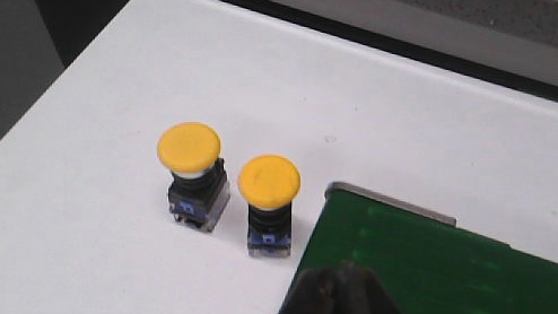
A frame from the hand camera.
Input: How wide does the hand have to open to take the yellow button at (270, 181)? A rough figure will do.
Output: Around 4cm
Input: So how far away from us is the yellow button at (270, 181) in this picture? A rough figure will do.
Output: Around 34cm
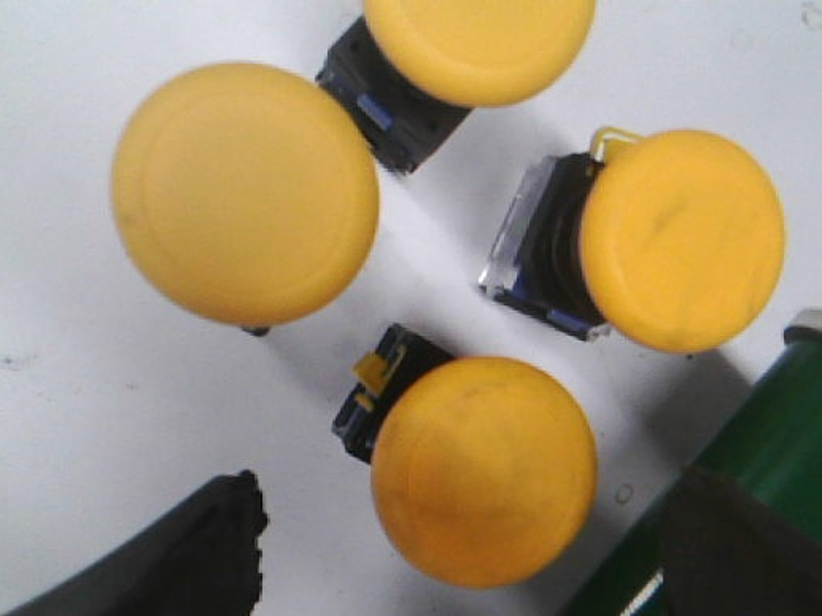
Input: So how far away from us is the yellow button at (245, 175) in this picture? A rough figure will do.
Output: Around 11cm
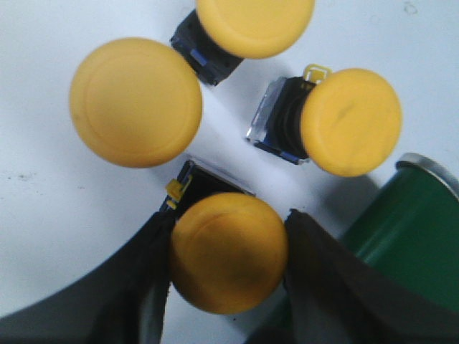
Input: So how far away from us is the yellow button at (136, 98) in this picture? A rough figure will do.
Output: Around 10cm
